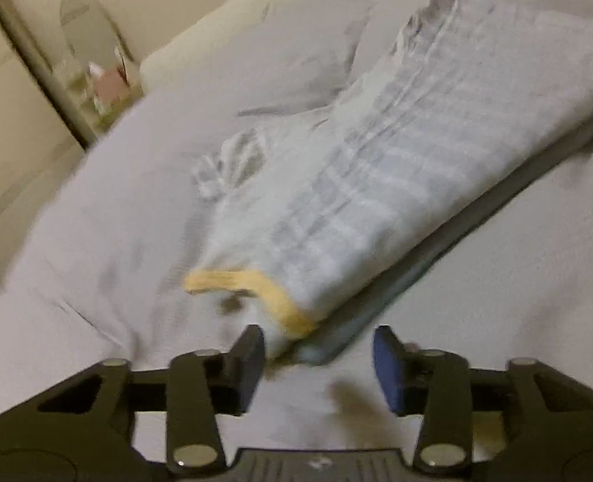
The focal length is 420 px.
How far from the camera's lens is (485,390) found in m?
0.08

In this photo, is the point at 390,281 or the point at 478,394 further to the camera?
the point at 390,281

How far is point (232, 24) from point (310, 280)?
3.505 ft

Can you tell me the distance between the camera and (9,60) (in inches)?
71.58

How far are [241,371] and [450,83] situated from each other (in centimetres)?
21.4

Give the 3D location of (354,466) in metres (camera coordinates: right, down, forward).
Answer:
(0.009, 0.036, 0.060)

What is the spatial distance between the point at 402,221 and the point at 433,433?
11.2 centimetres

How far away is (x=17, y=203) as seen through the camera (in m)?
1.84

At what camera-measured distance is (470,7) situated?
0.913ft

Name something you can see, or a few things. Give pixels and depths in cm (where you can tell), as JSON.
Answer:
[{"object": "yellow neckband", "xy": [266, 290]}, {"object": "grey striped shirt", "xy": [418, 166], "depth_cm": 18.5}]

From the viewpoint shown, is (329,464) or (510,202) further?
(510,202)

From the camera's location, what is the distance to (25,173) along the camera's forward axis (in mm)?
1884

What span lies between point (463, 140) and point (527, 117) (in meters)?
0.03

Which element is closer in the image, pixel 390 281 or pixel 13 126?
pixel 390 281

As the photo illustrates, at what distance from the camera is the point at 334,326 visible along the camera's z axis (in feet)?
0.60

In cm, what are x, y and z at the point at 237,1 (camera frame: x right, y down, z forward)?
(-16.9, -64.9, 101.5)

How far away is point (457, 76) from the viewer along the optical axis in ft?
0.78

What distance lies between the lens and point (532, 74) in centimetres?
19.7
